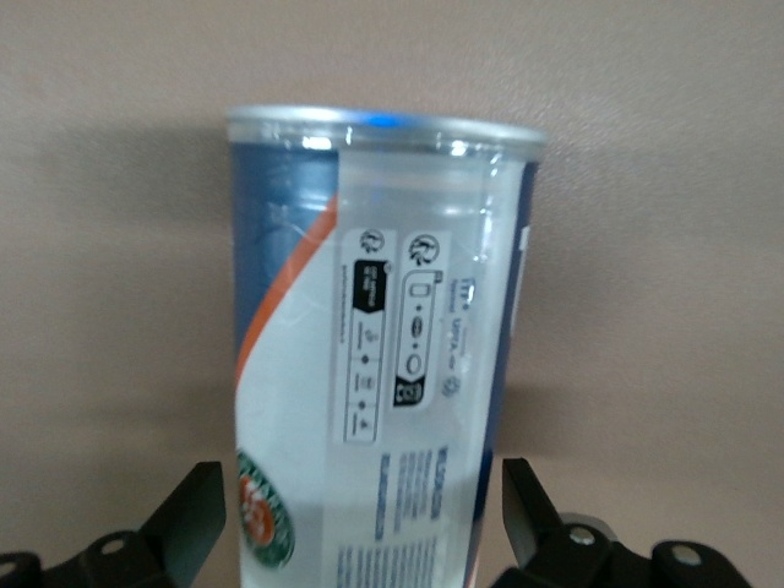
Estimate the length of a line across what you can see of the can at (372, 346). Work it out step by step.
True span ≈ 6.6 cm
Edge pixels: (237, 346), (507, 346)
Span in pixels = 507 − 237 = 270 px
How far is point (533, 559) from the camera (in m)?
0.096
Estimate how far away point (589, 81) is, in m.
0.138
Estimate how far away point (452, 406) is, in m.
0.107
